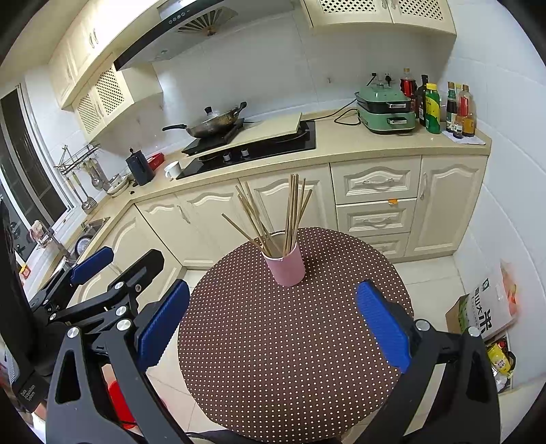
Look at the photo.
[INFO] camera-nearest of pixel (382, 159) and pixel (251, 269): Pixel (251, 269)
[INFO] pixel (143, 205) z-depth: 116.8 centimetres
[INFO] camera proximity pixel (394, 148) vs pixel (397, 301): Pixel (397, 301)
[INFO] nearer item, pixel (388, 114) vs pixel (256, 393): Pixel (256, 393)
